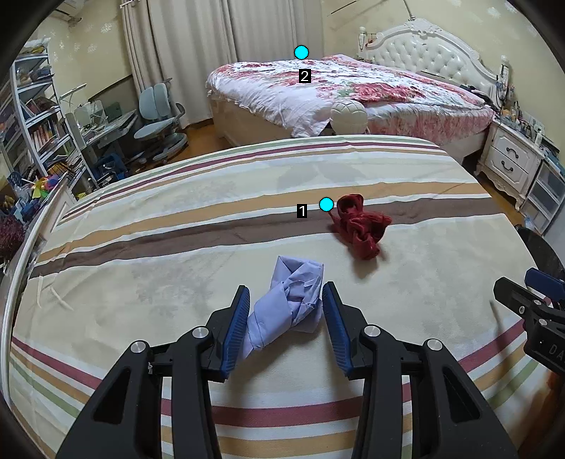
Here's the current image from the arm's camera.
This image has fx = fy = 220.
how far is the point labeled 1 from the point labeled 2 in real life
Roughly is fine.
around 123 inches

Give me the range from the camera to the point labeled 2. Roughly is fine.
around 83 inches

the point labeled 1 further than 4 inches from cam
yes

